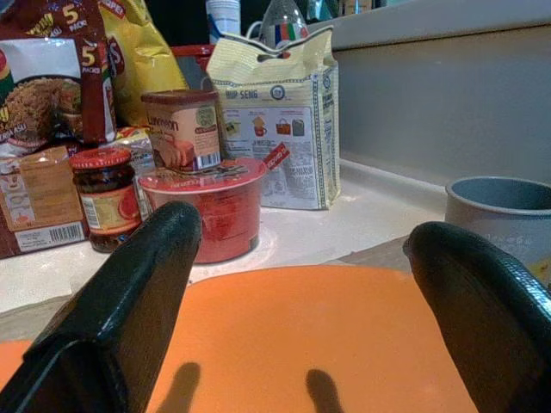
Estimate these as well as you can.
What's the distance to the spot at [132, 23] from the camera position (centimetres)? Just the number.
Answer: 38.7
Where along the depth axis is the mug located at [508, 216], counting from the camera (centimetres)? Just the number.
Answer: 23.9
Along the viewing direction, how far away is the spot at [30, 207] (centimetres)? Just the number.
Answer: 37.5
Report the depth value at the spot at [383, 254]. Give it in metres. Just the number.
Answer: 0.353
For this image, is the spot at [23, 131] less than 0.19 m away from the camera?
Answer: No
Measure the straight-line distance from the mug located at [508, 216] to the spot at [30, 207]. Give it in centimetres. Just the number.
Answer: 45.4
